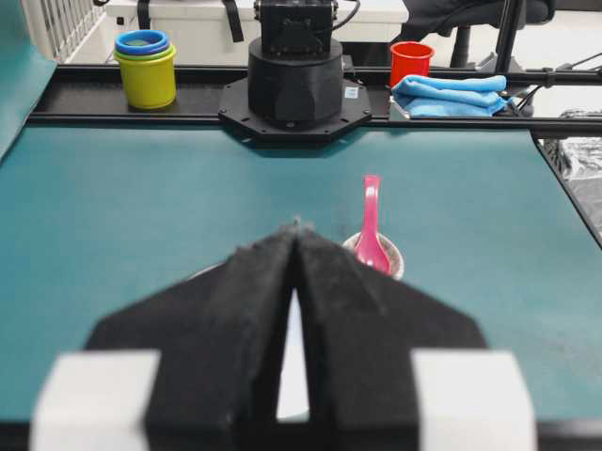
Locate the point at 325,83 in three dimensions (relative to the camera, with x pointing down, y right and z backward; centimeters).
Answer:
(-17.5, 4.5, -75.5)

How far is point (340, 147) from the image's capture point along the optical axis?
2.522 ft

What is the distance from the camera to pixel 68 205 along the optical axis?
2.104 ft

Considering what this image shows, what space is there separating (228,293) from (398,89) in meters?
0.825

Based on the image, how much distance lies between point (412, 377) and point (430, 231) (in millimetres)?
578

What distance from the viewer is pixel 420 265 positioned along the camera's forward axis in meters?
0.577

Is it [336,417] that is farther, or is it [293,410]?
[293,410]

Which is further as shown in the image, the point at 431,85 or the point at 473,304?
the point at 431,85

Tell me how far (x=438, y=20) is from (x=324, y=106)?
1.108 m

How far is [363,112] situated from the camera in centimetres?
80.3

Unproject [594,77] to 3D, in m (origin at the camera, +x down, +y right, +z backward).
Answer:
(-0.238, 0.501, -0.980)

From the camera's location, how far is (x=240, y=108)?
2.623 feet

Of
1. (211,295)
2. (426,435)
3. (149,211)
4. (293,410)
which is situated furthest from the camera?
(149,211)

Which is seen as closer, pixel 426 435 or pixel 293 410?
pixel 426 435

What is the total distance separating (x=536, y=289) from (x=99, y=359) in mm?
551

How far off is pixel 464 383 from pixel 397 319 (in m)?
0.013

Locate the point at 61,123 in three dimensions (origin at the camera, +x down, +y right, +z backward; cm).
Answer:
(-13.1, -30.3, -79.3)

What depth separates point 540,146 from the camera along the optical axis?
0.794 meters

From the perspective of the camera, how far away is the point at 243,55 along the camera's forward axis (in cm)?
130.1

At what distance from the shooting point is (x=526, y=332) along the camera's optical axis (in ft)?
1.671

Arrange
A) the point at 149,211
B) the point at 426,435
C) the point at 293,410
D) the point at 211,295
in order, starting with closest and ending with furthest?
the point at 426,435 < the point at 211,295 < the point at 293,410 < the point at 149,211

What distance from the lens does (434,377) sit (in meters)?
0.061

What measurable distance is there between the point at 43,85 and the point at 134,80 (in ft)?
0.475
